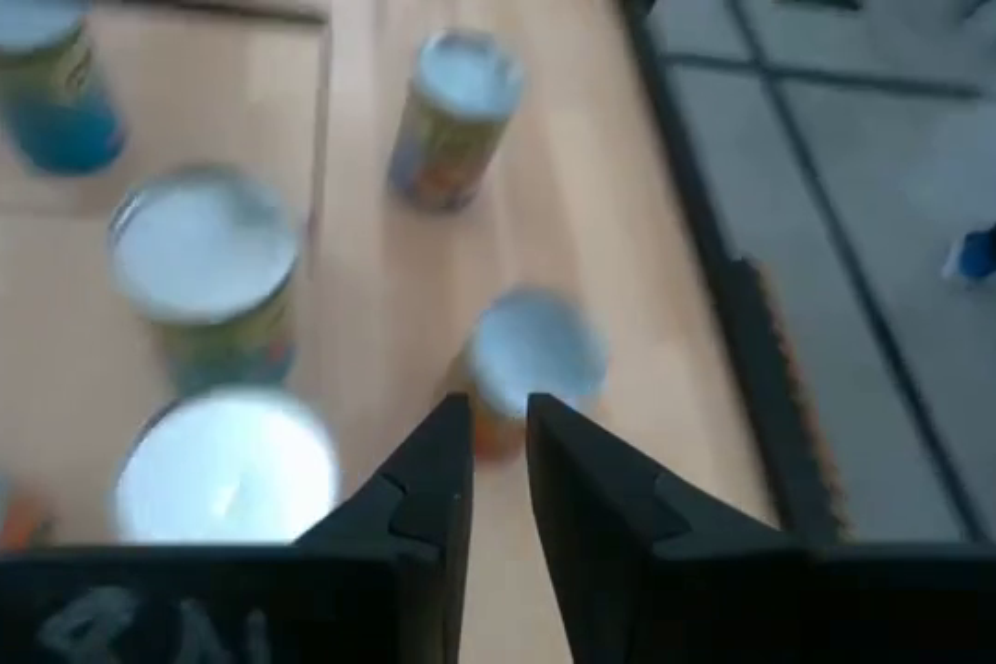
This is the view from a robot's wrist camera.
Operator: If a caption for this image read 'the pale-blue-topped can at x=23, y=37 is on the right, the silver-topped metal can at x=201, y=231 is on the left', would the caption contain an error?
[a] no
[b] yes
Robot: b
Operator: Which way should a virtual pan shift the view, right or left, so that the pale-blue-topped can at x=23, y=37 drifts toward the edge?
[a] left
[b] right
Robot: b
